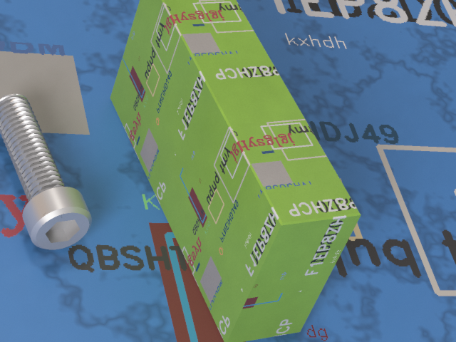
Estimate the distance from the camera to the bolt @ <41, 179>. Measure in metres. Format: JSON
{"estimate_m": 0.661}

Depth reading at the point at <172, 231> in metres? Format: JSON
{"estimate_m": 0.693}

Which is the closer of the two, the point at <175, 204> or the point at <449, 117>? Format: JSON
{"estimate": "point at <175, 204>"}

